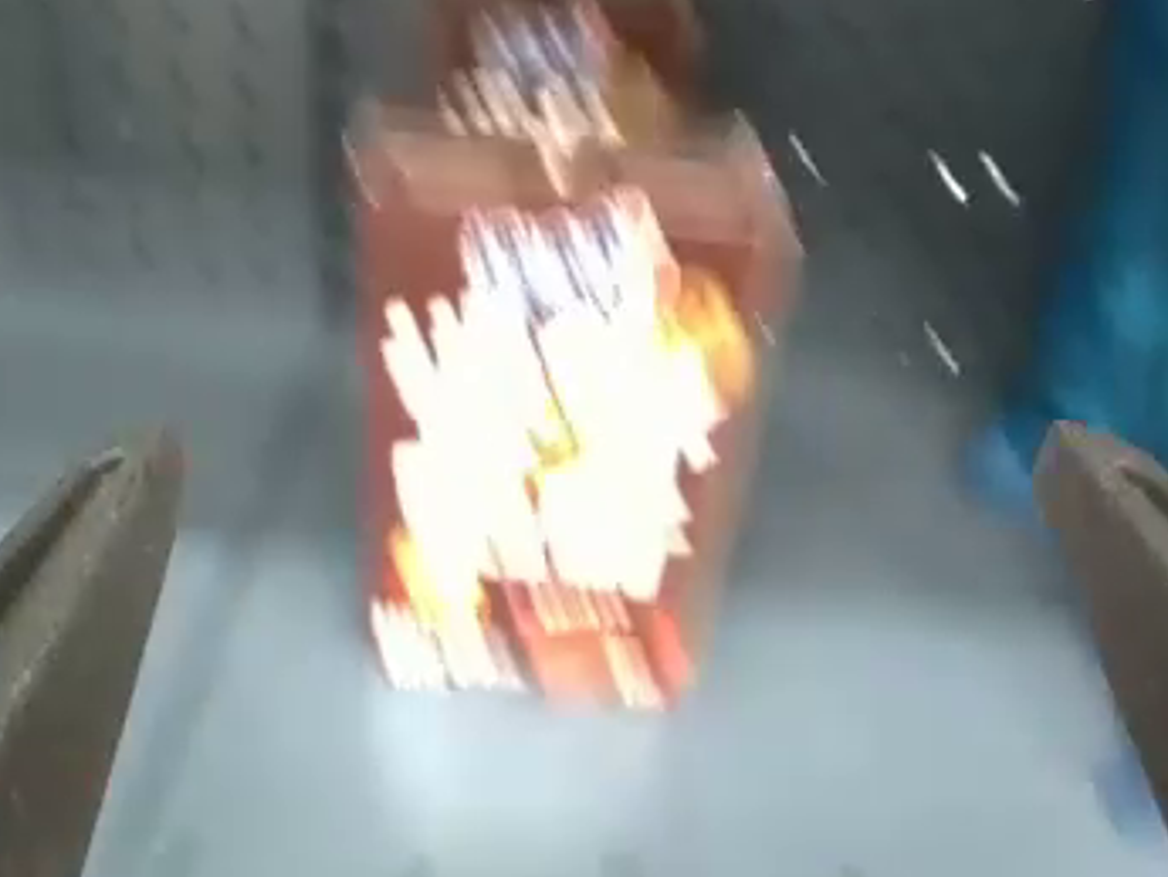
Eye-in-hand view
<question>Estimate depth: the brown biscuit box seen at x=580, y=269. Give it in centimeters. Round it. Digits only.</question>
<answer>24</answer>
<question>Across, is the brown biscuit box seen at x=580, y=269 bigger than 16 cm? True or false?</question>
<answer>False.</answer>
